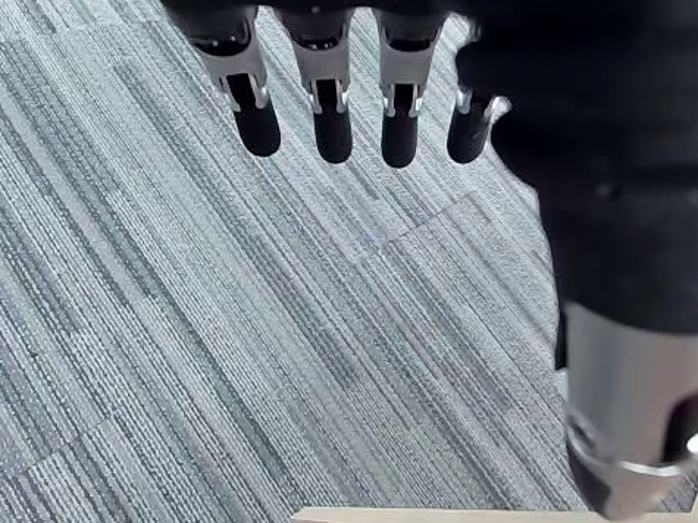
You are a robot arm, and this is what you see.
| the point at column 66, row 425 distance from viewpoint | 43.6 centimeters. |
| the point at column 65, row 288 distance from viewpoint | 48.0 centimeters. |
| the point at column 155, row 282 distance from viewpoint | 51.5 centimeters. |
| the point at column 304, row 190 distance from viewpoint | 64.7 centimeters. |
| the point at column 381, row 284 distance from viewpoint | 62.8 centimeters. |
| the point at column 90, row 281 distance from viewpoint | 49.2 centimeters. |
